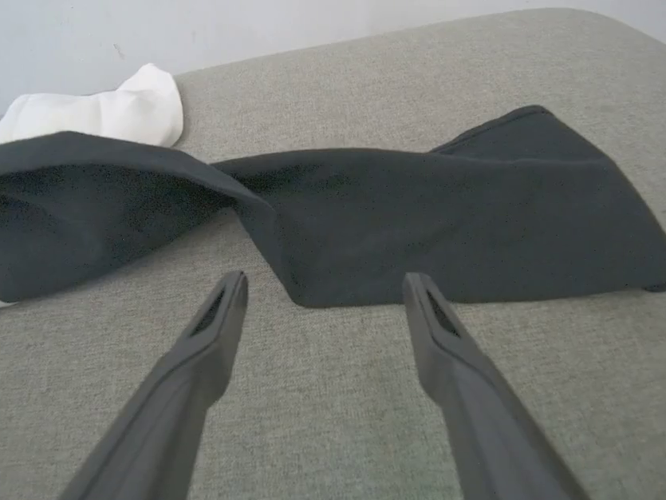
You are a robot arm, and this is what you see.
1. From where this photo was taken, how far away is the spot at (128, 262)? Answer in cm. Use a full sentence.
Seen from the camera, the spot at (128, 262) lies at a depth of 18.9 cm.
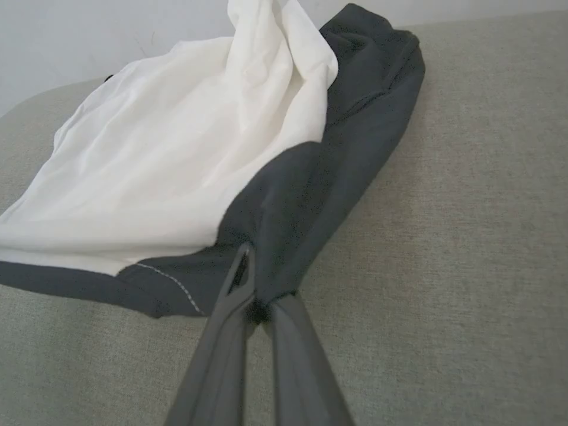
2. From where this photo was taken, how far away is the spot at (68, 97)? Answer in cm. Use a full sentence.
Seen from the camera, the spot at (68, 97) lies at a depth of 39.6 cm.
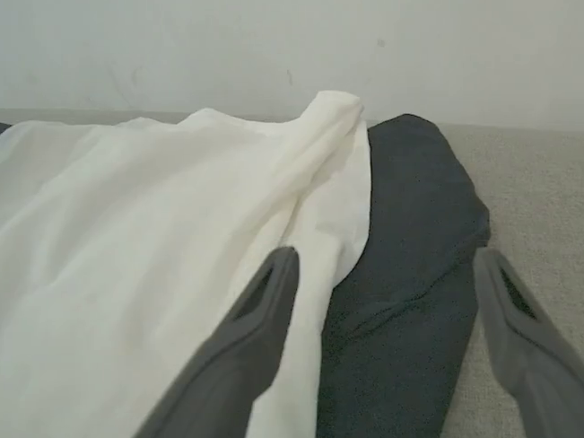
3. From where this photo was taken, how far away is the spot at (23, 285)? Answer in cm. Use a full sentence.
Seen from the camera, the spot at (23, 285) lies at a depth of 26.1 cm.
